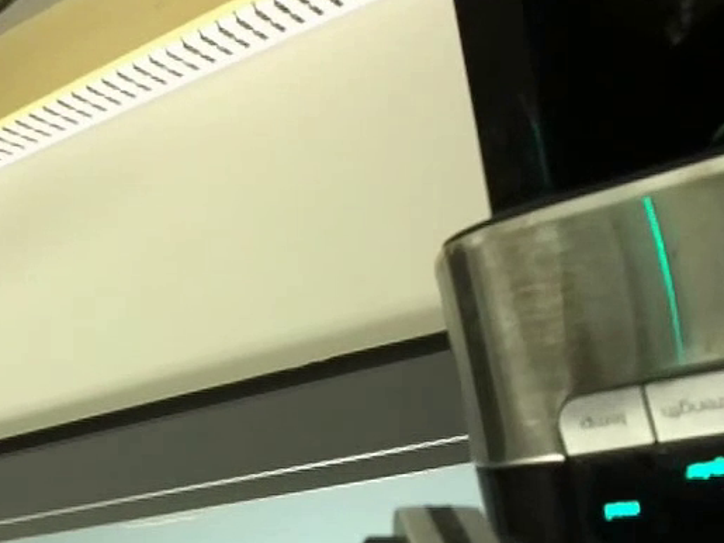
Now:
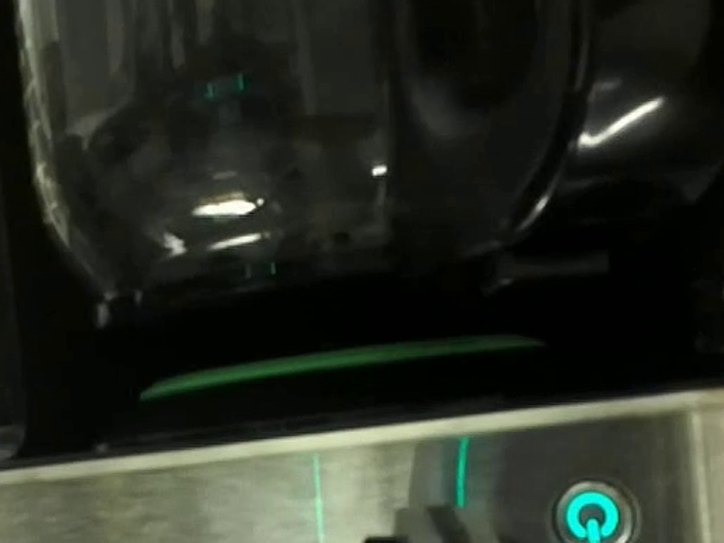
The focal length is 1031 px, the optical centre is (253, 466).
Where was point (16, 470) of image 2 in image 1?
[670, 172]
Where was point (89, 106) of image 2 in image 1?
out of view
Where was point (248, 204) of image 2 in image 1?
out of view
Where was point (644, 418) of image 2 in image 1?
out of view
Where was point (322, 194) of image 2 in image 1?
out of view
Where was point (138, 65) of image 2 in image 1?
out of view
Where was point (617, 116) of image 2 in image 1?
out of view
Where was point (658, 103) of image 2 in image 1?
out of view
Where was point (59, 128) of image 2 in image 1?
out of view
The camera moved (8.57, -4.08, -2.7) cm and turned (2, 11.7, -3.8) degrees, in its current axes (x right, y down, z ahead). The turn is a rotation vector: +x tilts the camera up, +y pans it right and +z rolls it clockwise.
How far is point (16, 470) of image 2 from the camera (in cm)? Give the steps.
Match in image 1: (670, 172)
Lens distortion: small
Corrected for the turn = (670, 172) rotated by (-2, -11.7, 3.8) degrees = (454, 246)
Disparity in x = 454 - 16 = 438 px
Pixels from centre = 454 - 253 = 201 px
Depth = (focal length * move right - pixels from centre * move ahead) / disparity = (1031 * 8.57 - 201 * (-2.7)) / 438 = (8835.67 - (-542.7)) / 438 = 9378.37 / 438 = 21.4 cm
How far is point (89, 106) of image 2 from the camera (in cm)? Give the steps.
Match in image 1: out of view, so can't triangulate
Depth by eye: about 23.4 cm
